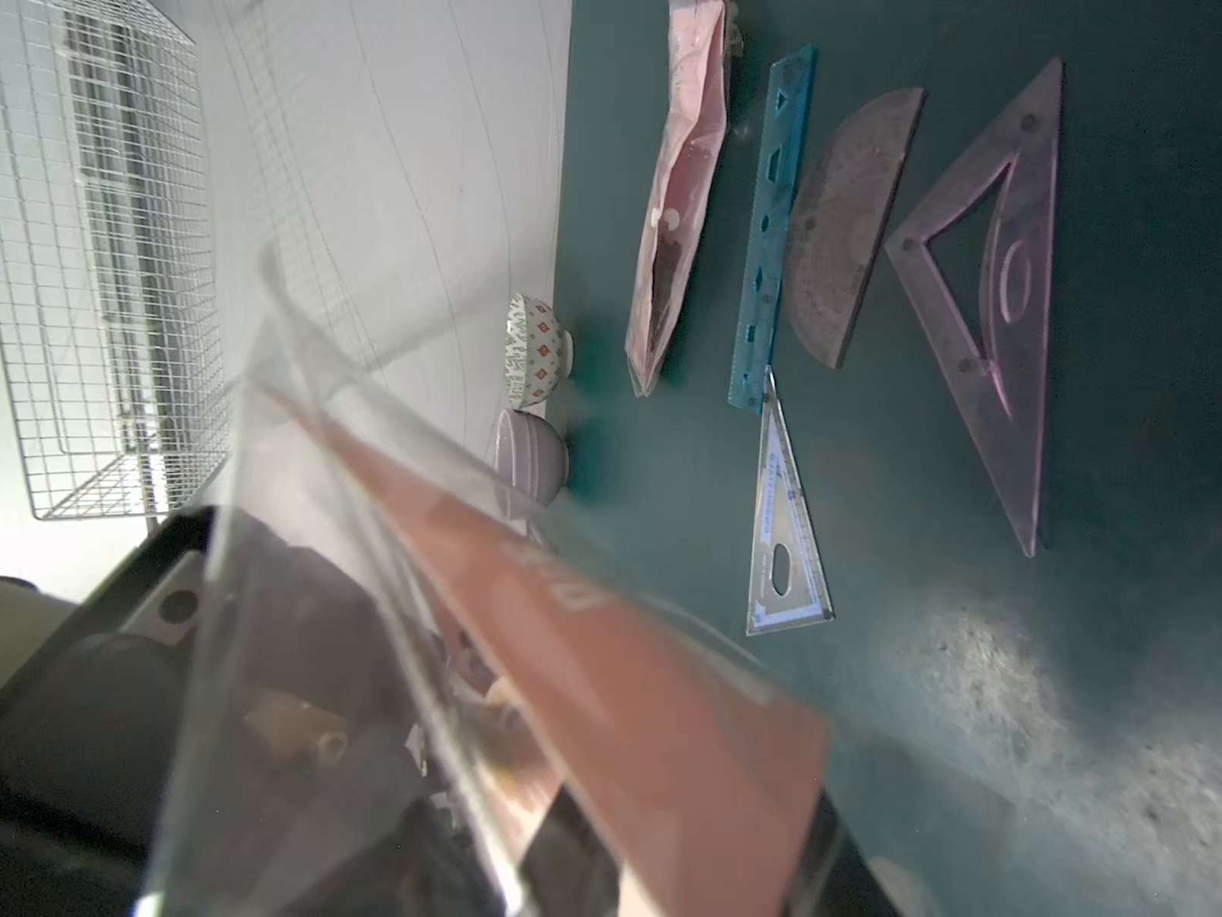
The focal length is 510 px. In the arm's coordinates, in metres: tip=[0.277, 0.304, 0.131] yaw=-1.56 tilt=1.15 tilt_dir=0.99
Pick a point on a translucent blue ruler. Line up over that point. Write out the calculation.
Translucent blue ruler: pixel (788, 90)
Spot straight below the gripper: (1039, 651)
Error right in the image ≈ -0.097 m
Error up in the image ≈ 0.225 m
Image right, in the arm's axes = (cos(yaw), sin(yaw)) = (cos(-1.56), sin(-1.56)) = (0.011, -1.000)
Image up, in the arm's axes = (-sin(yaw), cos(yaw)) = (1.000, 0.011)
Move = error right × image right + error up × image up = -0.097 × (0.011, -1.000) + 0.225 × (1.000, 0.011) = (0.224, 0.099) m
Target = tip + move = (0.277, 0.304) + (0.224, 0.099) = (0.501, 0.403) m
Distance to move = √(0.224² + 0.099²) = 0.245 m
Lined up already (within 0.02 m)? 0.245 ≥ 0.02, so no
